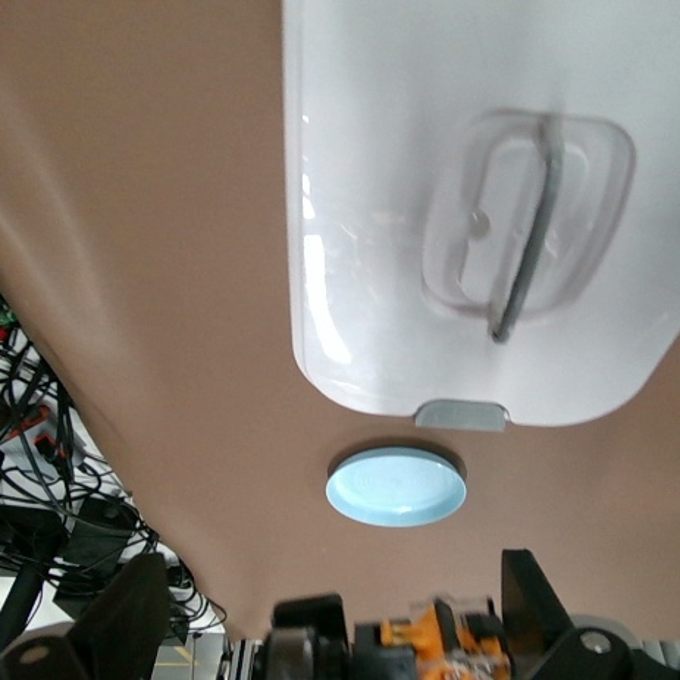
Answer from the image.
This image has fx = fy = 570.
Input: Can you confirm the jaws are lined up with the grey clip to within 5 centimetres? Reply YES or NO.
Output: NO.
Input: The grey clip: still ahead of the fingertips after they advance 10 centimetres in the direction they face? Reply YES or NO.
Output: YES.
